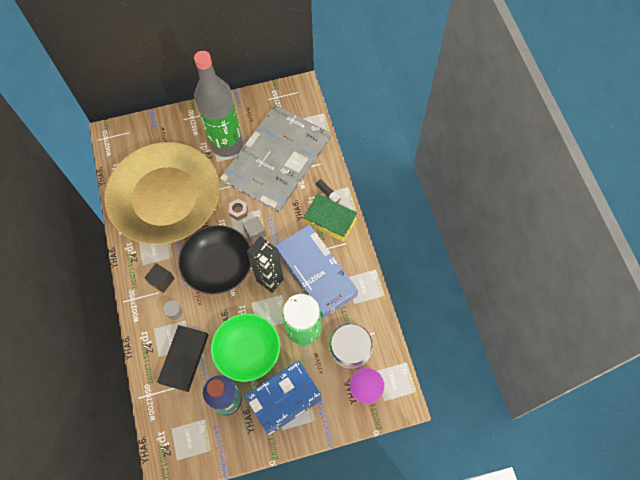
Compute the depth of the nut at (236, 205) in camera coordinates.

1.40 m

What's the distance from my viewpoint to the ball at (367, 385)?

1.18 m

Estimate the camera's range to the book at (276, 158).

1.44 m

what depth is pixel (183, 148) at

1.44 m

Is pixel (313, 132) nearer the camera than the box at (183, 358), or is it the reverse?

the box at (183, 358)

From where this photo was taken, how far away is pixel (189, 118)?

1.50 m

